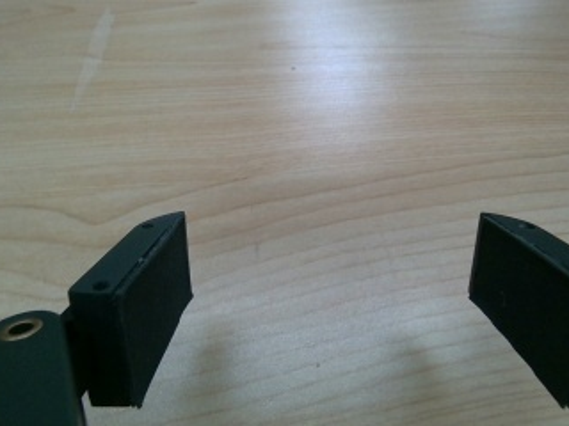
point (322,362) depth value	11.4cm
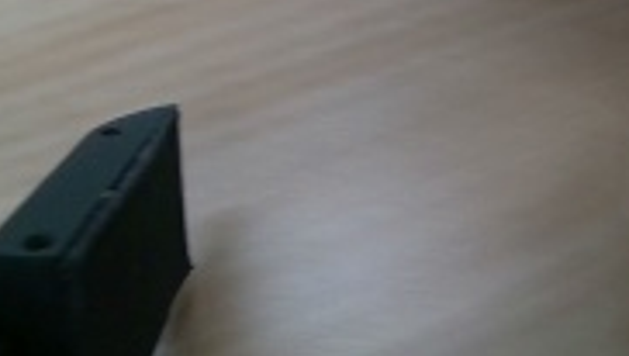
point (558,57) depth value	12.1cm
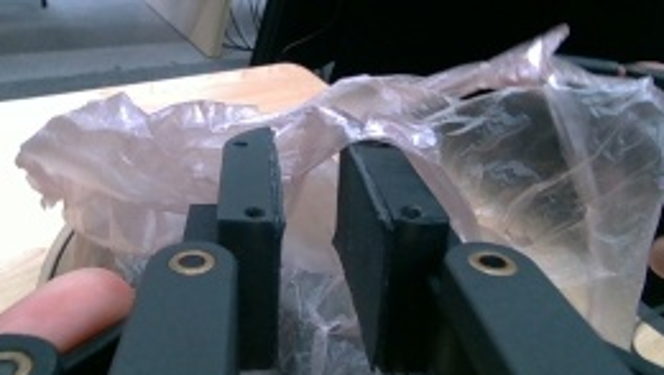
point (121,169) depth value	16.2cm
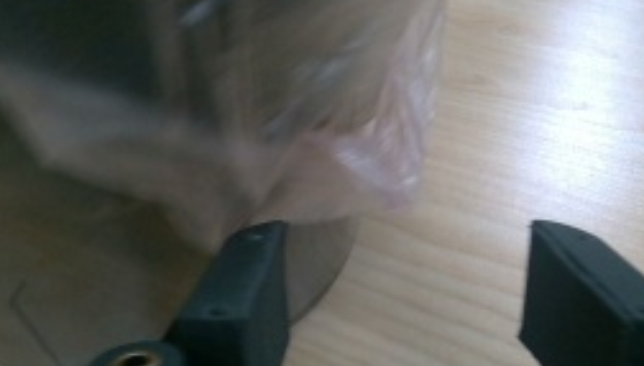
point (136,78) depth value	10.0cm
